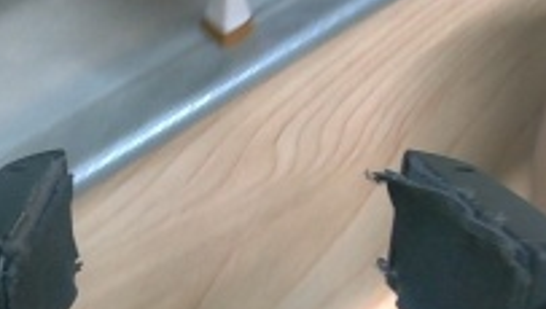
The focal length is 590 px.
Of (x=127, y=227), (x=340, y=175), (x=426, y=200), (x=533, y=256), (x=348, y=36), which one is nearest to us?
(x=533, y=256)

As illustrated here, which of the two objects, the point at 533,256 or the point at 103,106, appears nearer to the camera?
the point at 533,256

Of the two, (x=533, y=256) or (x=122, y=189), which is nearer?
(x=533, y=256)

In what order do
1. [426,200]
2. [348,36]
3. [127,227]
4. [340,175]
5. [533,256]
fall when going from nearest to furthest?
[533,256]
[426,200]
[127,227]
[340,175]
[348,36]

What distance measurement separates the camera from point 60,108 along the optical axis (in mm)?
208

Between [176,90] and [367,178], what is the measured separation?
7.7 centimetres

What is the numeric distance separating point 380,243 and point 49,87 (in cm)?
13.2

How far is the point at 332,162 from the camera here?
0.216 m

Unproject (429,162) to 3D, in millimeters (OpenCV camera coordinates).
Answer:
(27, 2, 108)

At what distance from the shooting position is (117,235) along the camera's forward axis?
0.191m

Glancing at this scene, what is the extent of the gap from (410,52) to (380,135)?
0.137 feet

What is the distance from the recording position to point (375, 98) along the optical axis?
0.232m

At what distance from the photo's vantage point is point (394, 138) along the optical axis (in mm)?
225

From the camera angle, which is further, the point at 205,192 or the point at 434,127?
the point at 434,127

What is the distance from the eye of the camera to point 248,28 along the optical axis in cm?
23.3

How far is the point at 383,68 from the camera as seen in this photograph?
0.240 metres

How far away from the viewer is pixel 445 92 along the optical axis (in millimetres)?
238

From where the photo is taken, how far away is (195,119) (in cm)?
21.5

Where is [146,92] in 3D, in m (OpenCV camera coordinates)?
(-0.047, -0.023, 0.216)

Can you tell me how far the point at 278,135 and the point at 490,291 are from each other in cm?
13.9

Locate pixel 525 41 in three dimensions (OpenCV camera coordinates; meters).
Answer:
(0.100, -0.045, 0.255)

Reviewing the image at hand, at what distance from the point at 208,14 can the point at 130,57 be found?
0.034 metres
